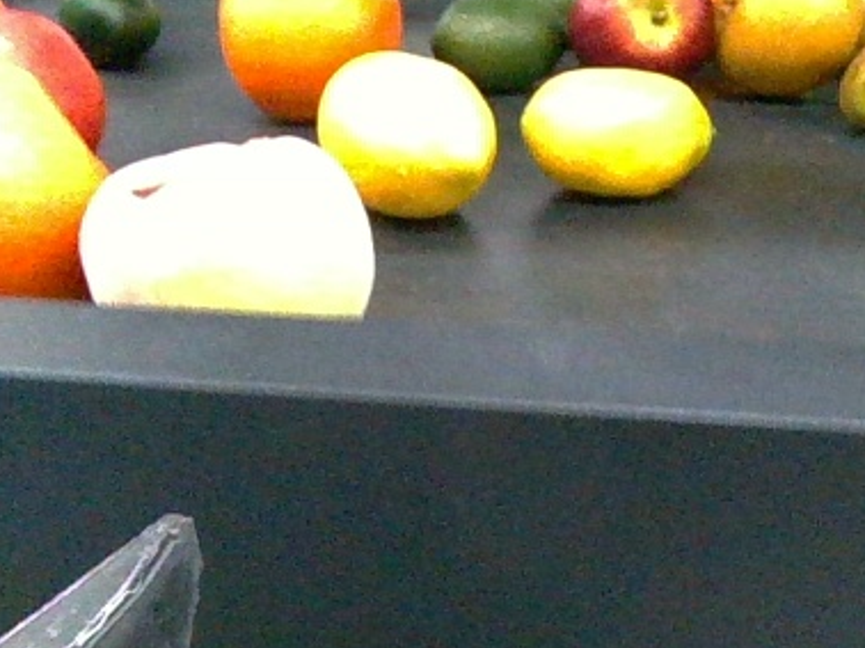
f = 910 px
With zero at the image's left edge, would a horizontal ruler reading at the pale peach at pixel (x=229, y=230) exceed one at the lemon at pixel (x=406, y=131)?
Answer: no
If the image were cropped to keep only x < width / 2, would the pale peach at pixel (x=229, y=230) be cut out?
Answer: no
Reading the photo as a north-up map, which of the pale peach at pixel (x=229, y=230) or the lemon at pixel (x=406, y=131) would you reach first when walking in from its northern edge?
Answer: the lemon
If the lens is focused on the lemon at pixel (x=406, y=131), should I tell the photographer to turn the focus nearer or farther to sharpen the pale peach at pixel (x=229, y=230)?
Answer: nearer
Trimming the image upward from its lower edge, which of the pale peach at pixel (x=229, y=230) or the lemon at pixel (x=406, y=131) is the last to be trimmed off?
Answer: the lemon
